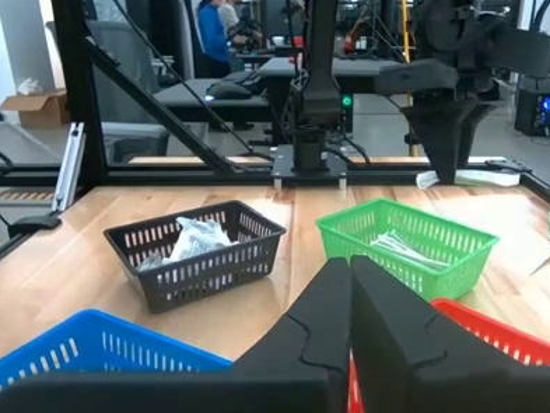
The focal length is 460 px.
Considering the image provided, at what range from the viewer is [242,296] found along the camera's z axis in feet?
1.49

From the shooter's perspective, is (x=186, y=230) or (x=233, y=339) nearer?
(x=233, y=339)

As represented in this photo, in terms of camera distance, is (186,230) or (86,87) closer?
(186,230)

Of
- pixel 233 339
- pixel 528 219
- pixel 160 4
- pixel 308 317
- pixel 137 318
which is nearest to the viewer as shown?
pixel 308 317

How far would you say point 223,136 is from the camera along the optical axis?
1.34 metres

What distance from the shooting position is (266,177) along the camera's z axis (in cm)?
78.2

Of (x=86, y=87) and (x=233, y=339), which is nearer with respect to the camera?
(x=233, y=339)

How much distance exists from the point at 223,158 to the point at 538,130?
3.88 m

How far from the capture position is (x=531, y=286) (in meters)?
0.45

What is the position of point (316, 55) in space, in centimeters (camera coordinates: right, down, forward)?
(6.3, -22.4, 66.7)

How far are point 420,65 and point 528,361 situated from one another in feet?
0.72

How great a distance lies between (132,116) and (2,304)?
113.6 cm

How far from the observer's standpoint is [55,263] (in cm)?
53.3

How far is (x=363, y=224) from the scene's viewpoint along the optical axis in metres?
0.52

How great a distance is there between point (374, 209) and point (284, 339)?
0.48m

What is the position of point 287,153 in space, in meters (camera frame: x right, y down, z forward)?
(0.025, -0.098, 0.839)

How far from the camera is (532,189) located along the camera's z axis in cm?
72.1

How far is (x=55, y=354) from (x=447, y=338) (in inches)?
12.44

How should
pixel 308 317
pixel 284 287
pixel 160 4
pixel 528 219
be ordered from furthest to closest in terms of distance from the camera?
pixel 160 4
pixel 528 219
pixel 284 287
pixel 308 317

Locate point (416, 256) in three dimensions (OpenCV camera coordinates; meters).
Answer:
(0.152, 0.054, 0.478)

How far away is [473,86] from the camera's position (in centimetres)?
36.7

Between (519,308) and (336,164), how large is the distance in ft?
1.41

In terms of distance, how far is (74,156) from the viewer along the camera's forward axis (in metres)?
0.72
